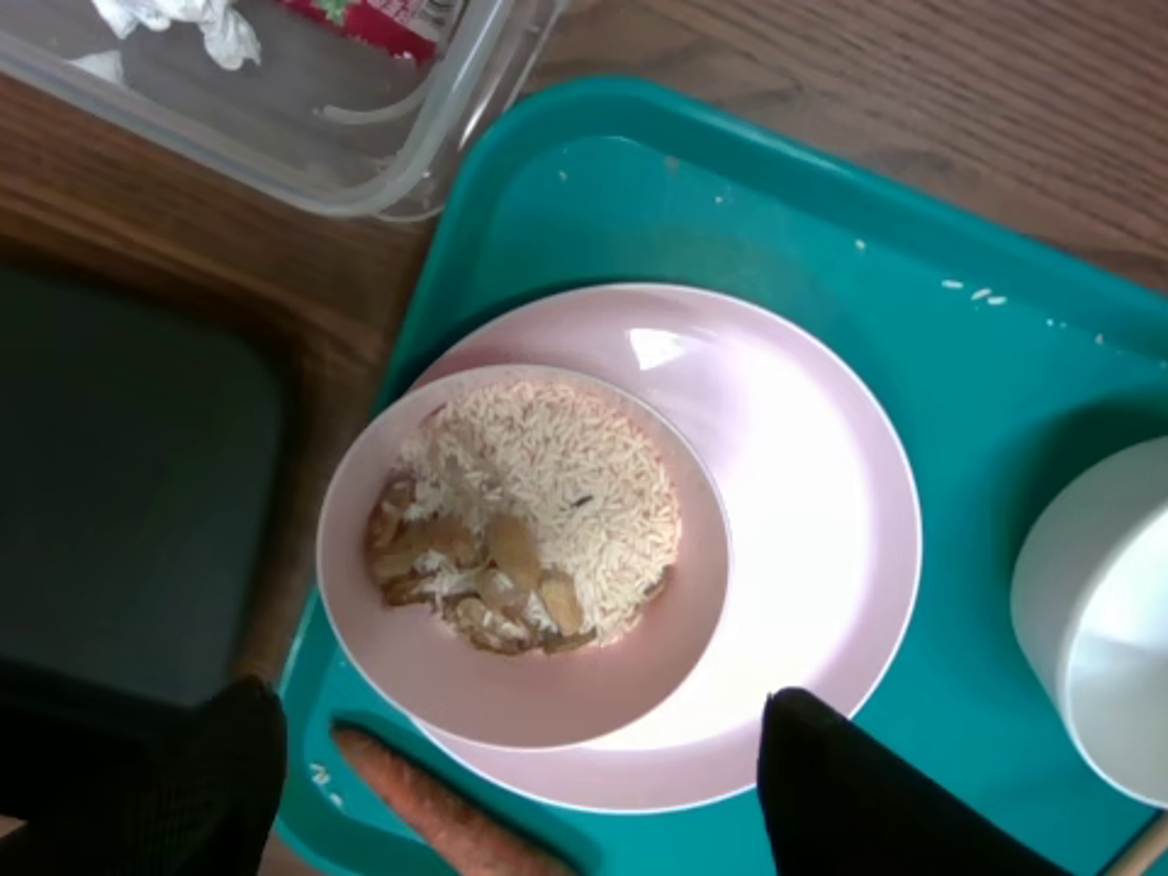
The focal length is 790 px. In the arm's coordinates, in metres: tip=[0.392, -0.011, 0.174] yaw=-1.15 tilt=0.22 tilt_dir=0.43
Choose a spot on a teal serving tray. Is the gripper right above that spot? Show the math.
Teal serving tray: at (624, 183)
Where the gripper would land: (524, 427)
Gap right in the image: about 0.030 m
Gap up in the image: about 0.075 m
Image right, in the arm's axes = (cos(yaw), sin(yaw)) = (cos(-1.15), sin(-1.15)) = (0.408, -0.913)
Image up, in the arm's axes = (-sin(yaw), cos(yaw)) = (0.913, 0.408)
Move = gap right * image right + gap up * image up = 0.030 * (0.408, -0.913) + 0.075 * (0.913, 0.408) = (0.081, 0.003) m
Goal = tip + move = (0.392, -0.011) + (0.081, 0.003) = (0.473, -0.008) m
Length of the move = sqrt(0.081^2 + 0.003^2) = 0.081 m
Lined up (within 0.02 m)? 0.081 >= 0.02, so no
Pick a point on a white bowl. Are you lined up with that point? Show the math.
White bowl: at (1159, 568)
Where the gripper would land: (524, 427)
Gap right in the image: about 0.223 m
Gap up in the image: about -0.052 m
Image right, in the arm's axes = (cos(yaw), sin(yaw)) = (cos(-1.15), sin(-1.15)) = (0.408, -0.913)
Image up, in the arm's axes = (-sin(yaw), cos(yaw)) = (0.913, 0.408)
Move = gap right * image right + gap up * image up = 0.223 * (0.408, -0.913) + (-0.052) * (0.913, 0.408) = (0.044, -0.225) m
Goal = tip + move = (0.392, -0.011) + (0.044, -0.225) = (0.436, -0.236) m
Length of the move = sqrt(0.044^2 + (-0.225)^2) = 0.229 m
Lined up (within 0.02 m)? 0.229 >= 0.02, so no
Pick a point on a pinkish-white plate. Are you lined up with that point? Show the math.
Pinkish-white plate: at (775, 412)
Where the gripper would land: (524, 427)
Gap right in the image: about 0.080 m
Gap up in the image: about 0.003 m
Image right, in the arm's axes = (cos(yaw), sin(yaw)) = (cos(-1.15), sin(-1.15)) = (0.408, -0.913)
Image up, in the arm's axes = (-sin(yaw), cos(yaw)) = (0.913, 0.408)
Move = gap right * image right + gap up * image up = 0.080 * (0.408, -0.913) + 0.003 * (0.913, 0.408) = (0.035, -0.072) m
Goal = tip + move = (0.392, -0.011) + (0.035, -0.072) = (0.427, -0.083) m
Length of the move = sqrt(0.035^2 + (-0.072)^2) = 0.080 m
Lined up (within 0.02 m)? 0.080 >= 0.02, so no
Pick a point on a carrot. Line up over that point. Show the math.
Carrot: at (465, 838)
Where the gripper would land: (524, 427)
Gap right in the image: about -0.021 m
Gap up in the image: about -0.157 m
Image right, in the arm's axes = (cos(yaw), sin(yaw)) = (cos(-1.15), sin(-1.15)) = (0.408, -0.913)
Image up, in the arm's axes = (-sin(yaw), cos(yaw)) = (0.913, 0.408)
Move = gap right * image right + gap up * image up = -0.021 * (0.408, -0.913) + (-0.157) * (0.913, 0.408) = (-0.152, -0.045) m
Goal = tip + move = (0.392, -0.011) + (-0.152, -0.045) = (0.240, -0.056) m
Length of the move = sqrt((-0.152)^2 + (-0.045)^2) = 0.159 m
Lined up already (within 0.02 m)? 0.159 >= 0.02, so no
